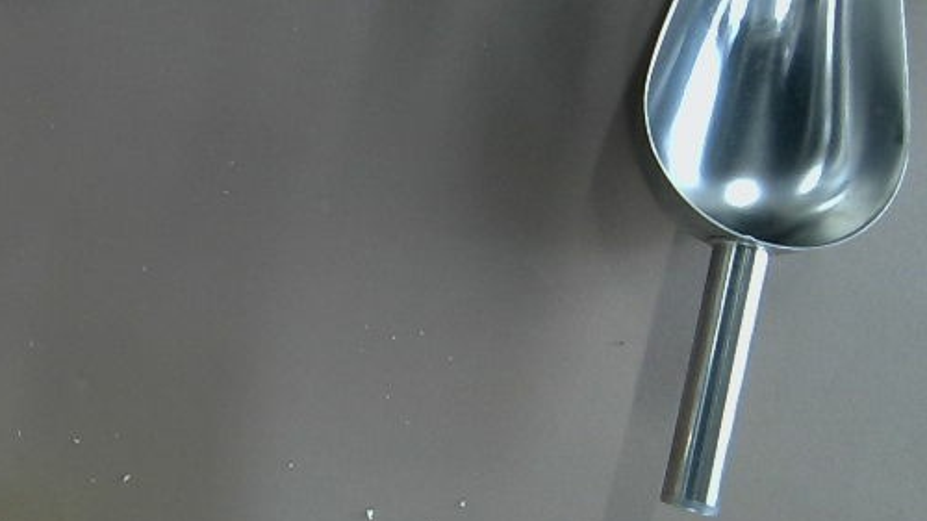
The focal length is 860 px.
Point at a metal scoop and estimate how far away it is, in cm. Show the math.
Pixel: (777, 71)
Endpoints: (681, 201), (894, 191)
Size in pixels = √((894 - 681)² + (201 - 191)²) = 213 px
Physical size ≈ 7.4 cm
Depth = focal length · physical size / size in pixels = 860 · 7.4 / 213 = 29.9 cm
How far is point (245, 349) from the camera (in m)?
0.343
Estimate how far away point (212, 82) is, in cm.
34.1
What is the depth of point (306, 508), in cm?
34.5
